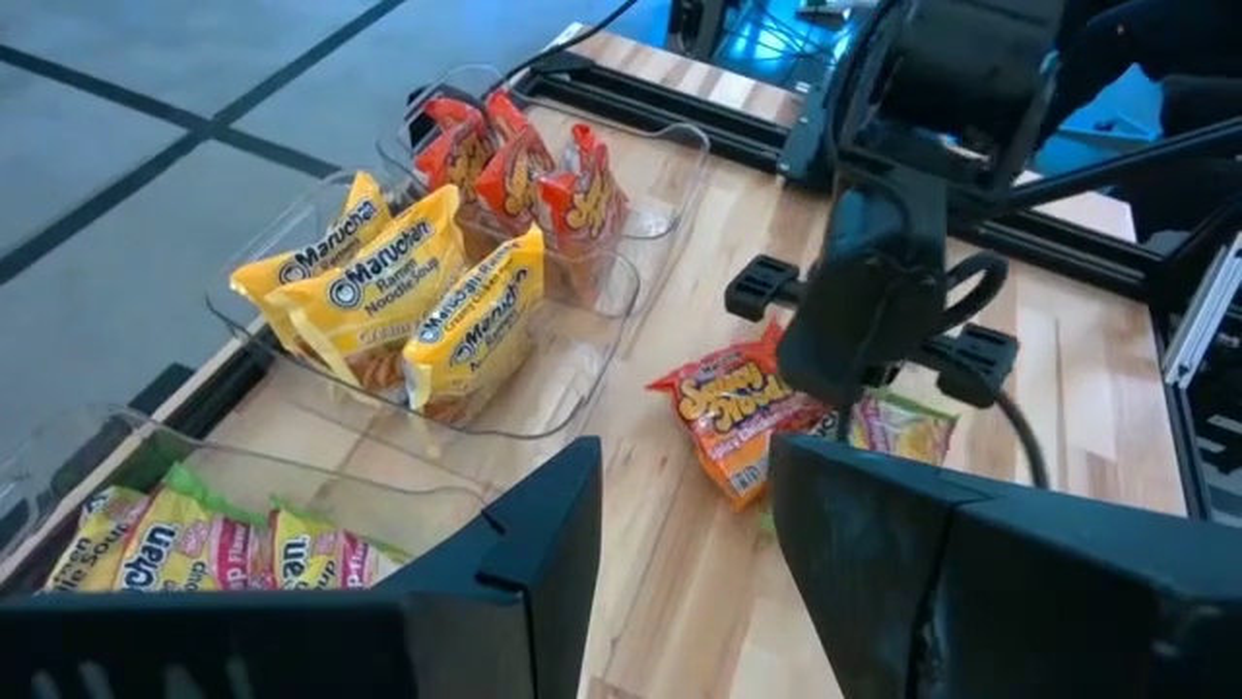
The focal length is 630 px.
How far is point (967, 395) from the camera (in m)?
0.362
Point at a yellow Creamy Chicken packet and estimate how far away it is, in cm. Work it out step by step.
Position in the image: (468, 348)
Opposite edges: (410, 402), (544, 267)
Size in the image = √((544 - 410)² + (402 - 267)²) = 190 px
Physical size ≈ 13.5 cm
Distance = focal length · physical size / size in the image = 630 · 13.5 / 190 = 44.8 cm
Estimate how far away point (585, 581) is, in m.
0.084
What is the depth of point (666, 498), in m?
0.467
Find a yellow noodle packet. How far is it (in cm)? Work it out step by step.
Position in the image: (359, 307)
Opposite edges: (316, 351), (463, 260)
Size in the image = √((463 - 316)² + (351 - 260)²) = 173 px
Physical size ≈ 12.5 cm
Distance = focal length · physical size / size in the image = 630 · 12.5 / 173 = 45.5 cm
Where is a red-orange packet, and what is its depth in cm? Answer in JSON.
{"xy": [734, 404], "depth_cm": 47.5}
